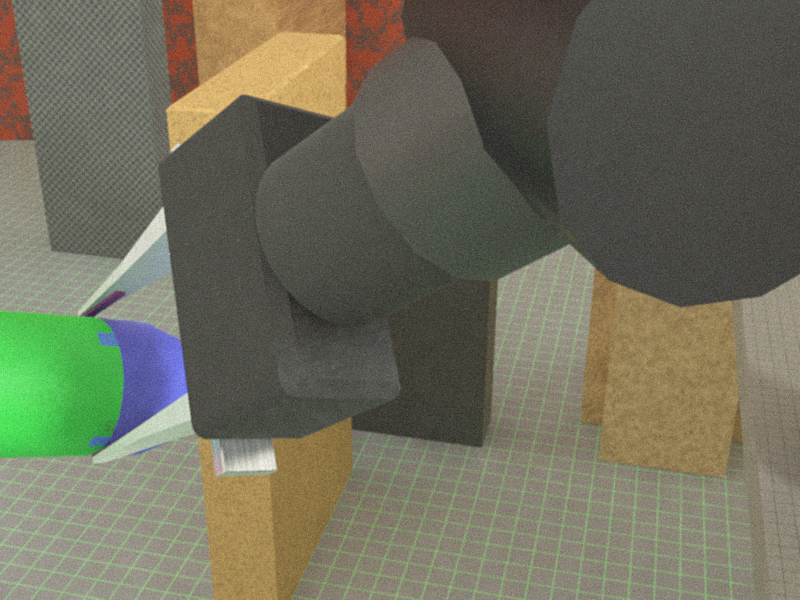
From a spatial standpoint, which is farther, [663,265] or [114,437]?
[114,437]

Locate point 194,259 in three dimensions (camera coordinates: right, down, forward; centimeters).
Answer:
(-7.1, -1.4, 36.7)

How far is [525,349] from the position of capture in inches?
93.52

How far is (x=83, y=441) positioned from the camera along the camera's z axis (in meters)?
0.44

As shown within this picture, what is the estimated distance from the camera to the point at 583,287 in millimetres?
2655

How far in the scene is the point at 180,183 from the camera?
14.85 inches

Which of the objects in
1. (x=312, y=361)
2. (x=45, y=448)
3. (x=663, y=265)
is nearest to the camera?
(x=663, y=265)

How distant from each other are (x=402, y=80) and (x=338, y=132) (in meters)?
0.03

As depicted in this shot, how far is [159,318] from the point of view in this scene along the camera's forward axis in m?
2.50

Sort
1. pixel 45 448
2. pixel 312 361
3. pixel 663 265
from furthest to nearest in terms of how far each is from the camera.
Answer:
1. pixel 45 448
2. pixel 312 361
3. pixel 663 265

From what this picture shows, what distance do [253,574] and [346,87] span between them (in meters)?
2.22

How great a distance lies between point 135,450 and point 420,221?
0.21m

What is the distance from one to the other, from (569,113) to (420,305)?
5.611ft

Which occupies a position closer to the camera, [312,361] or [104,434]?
[312,361]

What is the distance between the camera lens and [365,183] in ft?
0.98

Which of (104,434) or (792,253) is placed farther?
(104,434)

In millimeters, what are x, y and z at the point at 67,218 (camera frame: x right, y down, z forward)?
(-864, -212, 2774)

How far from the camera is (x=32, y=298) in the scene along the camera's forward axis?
2.59 metres

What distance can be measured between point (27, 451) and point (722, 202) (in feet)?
1.00

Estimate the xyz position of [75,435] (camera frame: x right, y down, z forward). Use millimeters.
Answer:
(-132, 55, 436)

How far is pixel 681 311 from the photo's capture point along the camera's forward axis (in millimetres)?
1825

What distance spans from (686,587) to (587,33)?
1625mm

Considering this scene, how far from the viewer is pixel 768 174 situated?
9.32 inches
